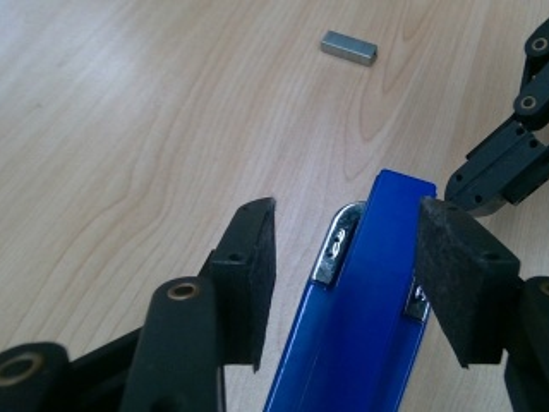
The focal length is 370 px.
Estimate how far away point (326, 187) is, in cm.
20.7
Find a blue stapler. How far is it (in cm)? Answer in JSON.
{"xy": [368, 292], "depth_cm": 12.2}
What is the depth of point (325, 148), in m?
0.22
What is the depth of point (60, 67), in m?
0.26
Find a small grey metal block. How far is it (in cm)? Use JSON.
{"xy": [350, 45], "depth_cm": 24.0}
